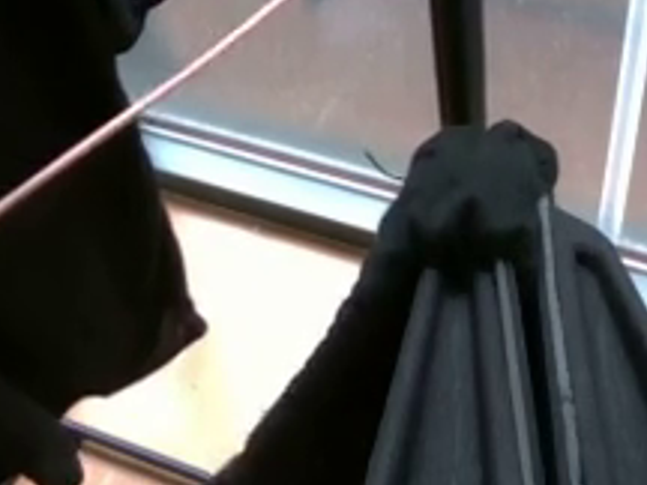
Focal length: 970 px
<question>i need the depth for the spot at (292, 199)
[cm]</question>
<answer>153.3 centimeters</answer>
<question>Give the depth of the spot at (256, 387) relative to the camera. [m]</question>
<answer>1.402 meters</answer>
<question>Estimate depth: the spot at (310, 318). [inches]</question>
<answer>56.7 inches</answer>
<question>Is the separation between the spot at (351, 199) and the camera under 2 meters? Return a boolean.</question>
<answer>true</answer>
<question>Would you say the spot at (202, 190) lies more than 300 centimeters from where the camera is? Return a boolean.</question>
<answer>false</answer>
